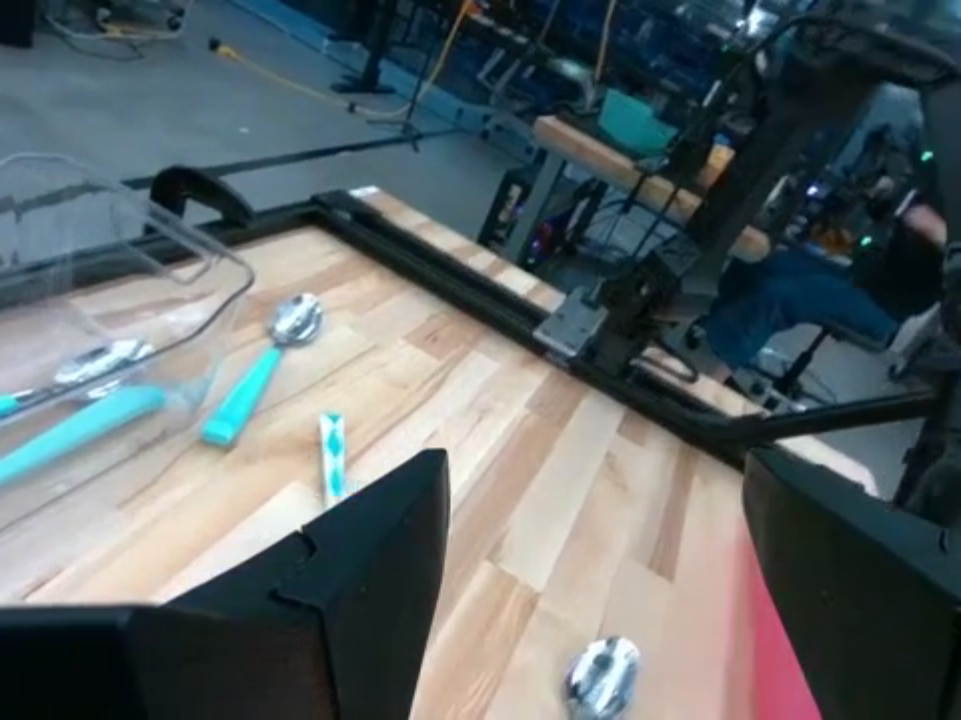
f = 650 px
> How far is it, along the gripper's heading, from the fingertips to the teal handle @ (135, 401) (centimeters)? Leave out the unit.
26.2
> Looking at this frame, should the TCP go left to align with the teal handle @ (135, 401)? (yes/no)
yes
